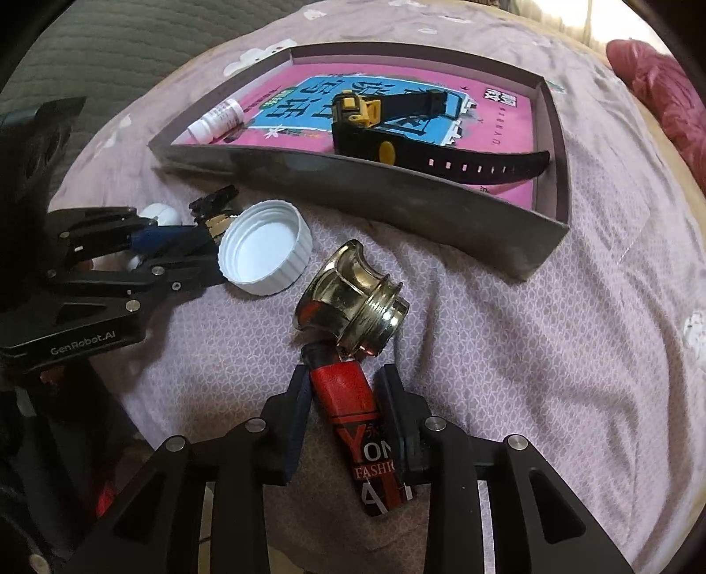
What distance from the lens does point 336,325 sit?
0.098 metres

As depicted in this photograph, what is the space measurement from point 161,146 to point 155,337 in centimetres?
15.2

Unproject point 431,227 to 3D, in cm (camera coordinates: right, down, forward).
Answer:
(3.7, -3.4, 11.5)

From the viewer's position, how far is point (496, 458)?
6.4 cm

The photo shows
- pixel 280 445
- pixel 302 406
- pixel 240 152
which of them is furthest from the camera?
pixel 240 152

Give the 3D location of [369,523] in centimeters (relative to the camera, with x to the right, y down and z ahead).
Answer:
(0.9, 8.7, 8.1)

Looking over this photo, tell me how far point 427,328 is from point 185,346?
11.8 centimetres

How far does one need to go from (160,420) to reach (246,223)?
0.119 meters

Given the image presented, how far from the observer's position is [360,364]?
0.111 meters

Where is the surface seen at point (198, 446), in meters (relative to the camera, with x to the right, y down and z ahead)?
(-0.047, 0.045, 0.067)

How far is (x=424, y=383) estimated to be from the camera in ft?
0.335

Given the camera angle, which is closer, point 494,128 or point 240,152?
point 240,152

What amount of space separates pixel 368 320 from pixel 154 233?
13.7cm

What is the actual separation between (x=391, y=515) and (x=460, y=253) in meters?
0.117

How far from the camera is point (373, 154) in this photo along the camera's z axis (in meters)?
0.110

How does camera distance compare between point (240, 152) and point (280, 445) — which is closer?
point (280, 445)

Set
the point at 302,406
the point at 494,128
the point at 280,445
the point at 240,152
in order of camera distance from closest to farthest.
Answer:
the point at 280,445
the point at 302,406
the point at 240,152
the point at 494,128

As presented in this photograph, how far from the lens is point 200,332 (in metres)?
0.125

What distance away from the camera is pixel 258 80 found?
226mm

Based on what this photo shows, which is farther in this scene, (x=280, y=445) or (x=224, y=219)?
(x=224, y=219)

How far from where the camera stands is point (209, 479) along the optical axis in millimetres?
61

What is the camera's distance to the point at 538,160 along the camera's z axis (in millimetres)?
109

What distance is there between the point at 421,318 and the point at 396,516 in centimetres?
8.4
